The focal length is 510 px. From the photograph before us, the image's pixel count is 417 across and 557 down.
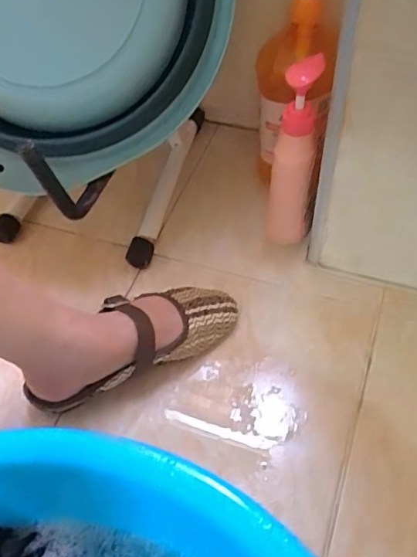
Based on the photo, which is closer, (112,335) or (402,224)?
(112,335)

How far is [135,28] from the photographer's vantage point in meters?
0.586

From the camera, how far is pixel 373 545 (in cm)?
45.2

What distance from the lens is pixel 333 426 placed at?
1.712ft

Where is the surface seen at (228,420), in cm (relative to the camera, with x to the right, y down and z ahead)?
(2.2, 15.0, 53.2)

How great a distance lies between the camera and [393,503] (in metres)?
0.473

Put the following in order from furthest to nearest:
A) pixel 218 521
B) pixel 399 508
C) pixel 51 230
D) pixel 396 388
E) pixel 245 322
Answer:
pixel 51 230, pixel 245 322, pixel 396 388, pixel 399 508, pixel 218 521

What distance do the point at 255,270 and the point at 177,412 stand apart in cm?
20.7

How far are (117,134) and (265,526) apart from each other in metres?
0.410

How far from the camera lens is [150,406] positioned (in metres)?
0.543

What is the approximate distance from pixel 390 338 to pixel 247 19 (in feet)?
1.653

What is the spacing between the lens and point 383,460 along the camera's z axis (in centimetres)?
49.9

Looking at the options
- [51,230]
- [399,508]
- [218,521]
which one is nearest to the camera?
[218,521]

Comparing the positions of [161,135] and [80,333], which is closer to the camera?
[80,333]

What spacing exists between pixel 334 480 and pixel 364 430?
0.205 ft

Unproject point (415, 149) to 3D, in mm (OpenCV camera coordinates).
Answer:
(201, -125, 490)

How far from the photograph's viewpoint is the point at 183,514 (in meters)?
0.327

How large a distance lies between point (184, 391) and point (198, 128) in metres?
0.420

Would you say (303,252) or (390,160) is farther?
(303,252)

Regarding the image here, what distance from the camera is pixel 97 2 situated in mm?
605

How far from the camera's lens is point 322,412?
53.2cm

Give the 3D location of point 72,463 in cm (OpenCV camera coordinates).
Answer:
(-9.2, 12.6, 34.5)

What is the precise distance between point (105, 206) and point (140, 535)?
0.451 m
